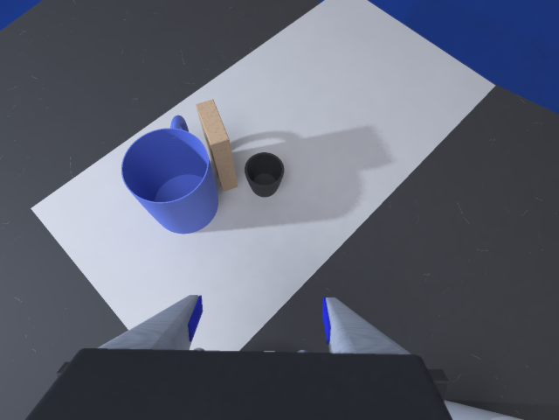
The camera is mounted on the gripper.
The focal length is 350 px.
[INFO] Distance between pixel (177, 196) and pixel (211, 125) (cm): 11.9
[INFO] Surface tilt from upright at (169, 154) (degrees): 2
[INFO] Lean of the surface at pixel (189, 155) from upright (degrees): 2
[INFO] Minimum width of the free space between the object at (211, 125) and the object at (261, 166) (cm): 1.1
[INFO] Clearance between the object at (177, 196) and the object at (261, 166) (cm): 3.5
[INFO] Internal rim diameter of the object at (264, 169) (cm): 4.1
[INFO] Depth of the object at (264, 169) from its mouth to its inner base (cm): 3.7
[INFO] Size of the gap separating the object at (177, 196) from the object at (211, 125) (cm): 0.5
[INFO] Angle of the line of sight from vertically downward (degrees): 23
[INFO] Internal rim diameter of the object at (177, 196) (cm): 8.1
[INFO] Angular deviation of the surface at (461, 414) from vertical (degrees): 0
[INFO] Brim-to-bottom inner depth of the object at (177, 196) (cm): 9.2
